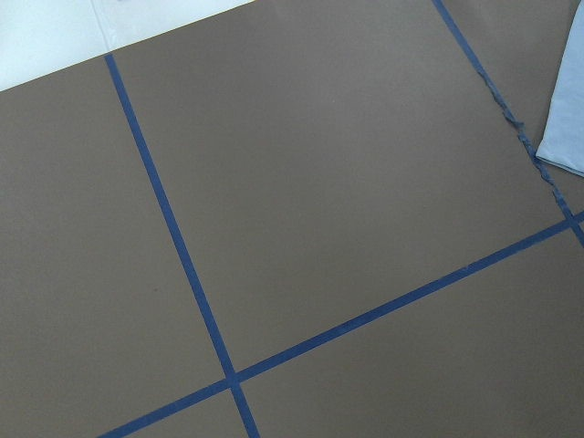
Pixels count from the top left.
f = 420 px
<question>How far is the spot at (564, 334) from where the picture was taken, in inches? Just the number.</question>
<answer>17.1</answer>
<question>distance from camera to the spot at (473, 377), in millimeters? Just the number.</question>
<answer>422</answer>
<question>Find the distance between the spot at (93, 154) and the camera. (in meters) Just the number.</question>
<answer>0.470</answer>
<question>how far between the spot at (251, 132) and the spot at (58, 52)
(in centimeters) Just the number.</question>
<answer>30.5</answer>
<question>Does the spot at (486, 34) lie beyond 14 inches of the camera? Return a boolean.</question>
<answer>True</answer>
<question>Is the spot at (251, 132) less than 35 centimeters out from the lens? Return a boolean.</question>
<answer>False</answer>
